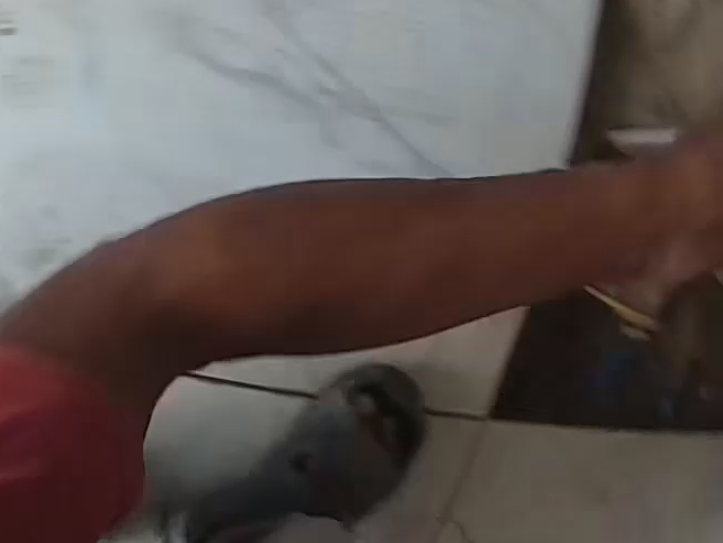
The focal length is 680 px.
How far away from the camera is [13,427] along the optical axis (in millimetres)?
178

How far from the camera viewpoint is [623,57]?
574 millimetres

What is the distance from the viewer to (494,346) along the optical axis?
60.5 centimetres

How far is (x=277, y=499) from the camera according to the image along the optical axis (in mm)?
569

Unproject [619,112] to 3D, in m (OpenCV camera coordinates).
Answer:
(0.248, -0.138, 0.594)

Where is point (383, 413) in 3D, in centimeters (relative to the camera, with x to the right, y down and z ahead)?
(2.2, 12.2, 57.8)

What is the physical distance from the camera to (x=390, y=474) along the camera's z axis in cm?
59.9

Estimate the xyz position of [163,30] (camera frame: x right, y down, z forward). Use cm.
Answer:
(-14.6, -18.2, 47.1)

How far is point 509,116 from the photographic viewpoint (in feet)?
1.743

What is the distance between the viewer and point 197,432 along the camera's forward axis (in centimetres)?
57.5

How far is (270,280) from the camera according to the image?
25.0cm

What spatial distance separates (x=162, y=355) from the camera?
246 mm
